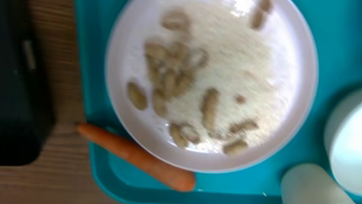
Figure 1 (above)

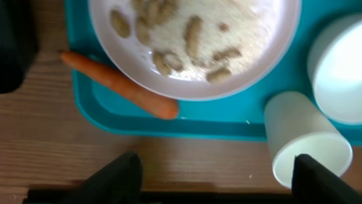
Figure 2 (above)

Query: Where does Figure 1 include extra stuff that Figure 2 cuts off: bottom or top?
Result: Top
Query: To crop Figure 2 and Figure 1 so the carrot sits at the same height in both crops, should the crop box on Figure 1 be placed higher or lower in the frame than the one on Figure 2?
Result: Lower
